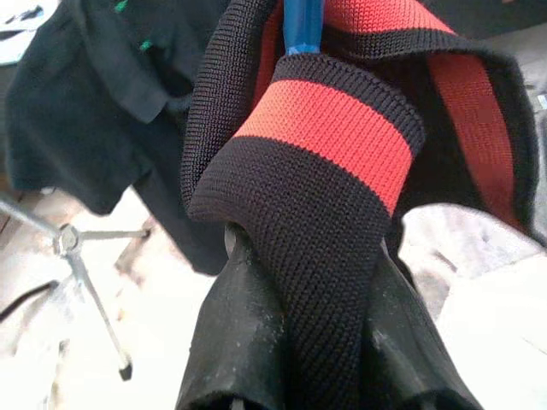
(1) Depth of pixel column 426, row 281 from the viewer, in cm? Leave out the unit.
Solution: 81.0
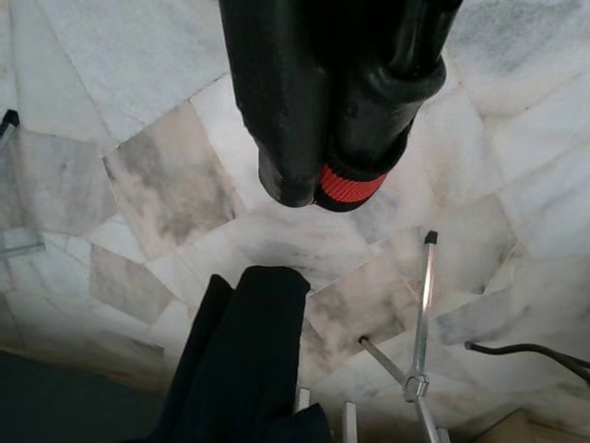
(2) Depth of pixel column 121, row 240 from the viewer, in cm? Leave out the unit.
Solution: 103.8
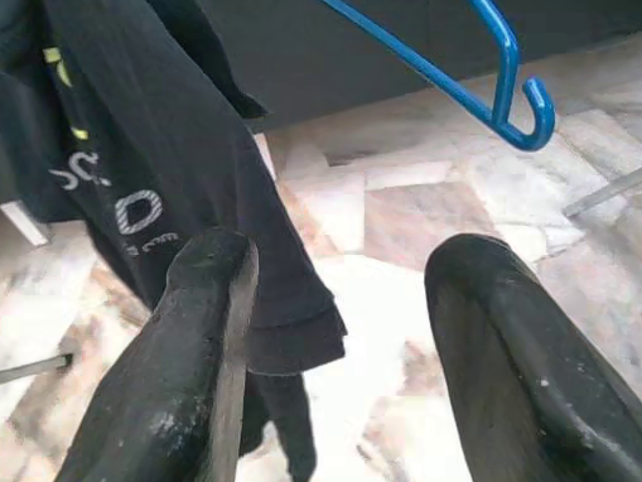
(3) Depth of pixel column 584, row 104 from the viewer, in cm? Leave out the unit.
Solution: 122.3
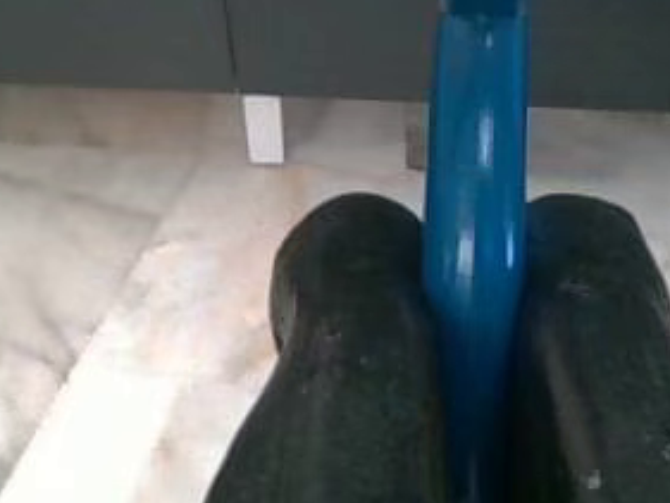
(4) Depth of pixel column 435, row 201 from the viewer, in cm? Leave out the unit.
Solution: 8.3
